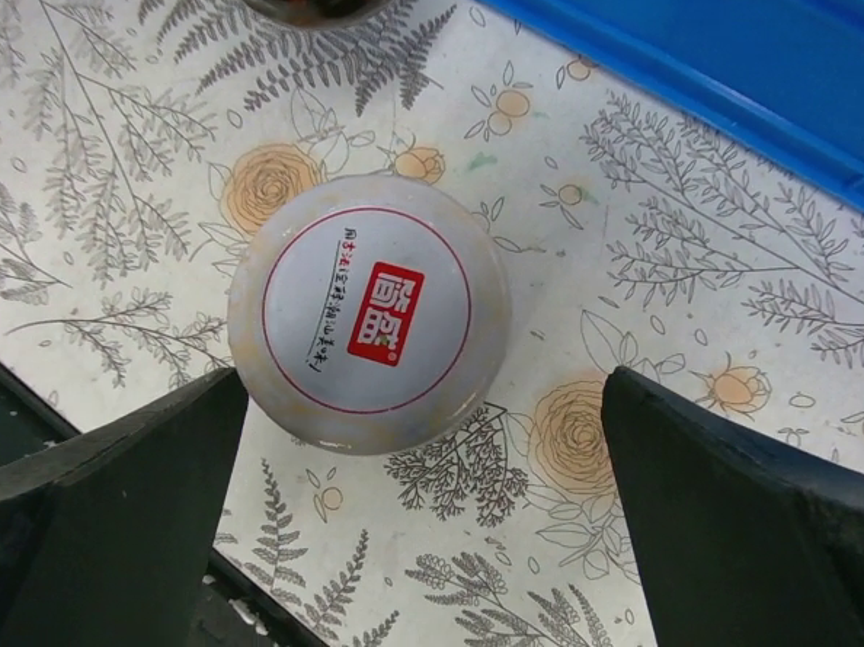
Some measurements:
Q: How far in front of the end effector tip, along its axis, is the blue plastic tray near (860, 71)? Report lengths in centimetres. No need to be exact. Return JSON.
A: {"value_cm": 9}
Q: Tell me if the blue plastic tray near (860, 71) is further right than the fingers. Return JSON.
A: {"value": true}
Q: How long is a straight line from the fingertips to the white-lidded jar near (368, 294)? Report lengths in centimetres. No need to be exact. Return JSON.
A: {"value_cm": 3}
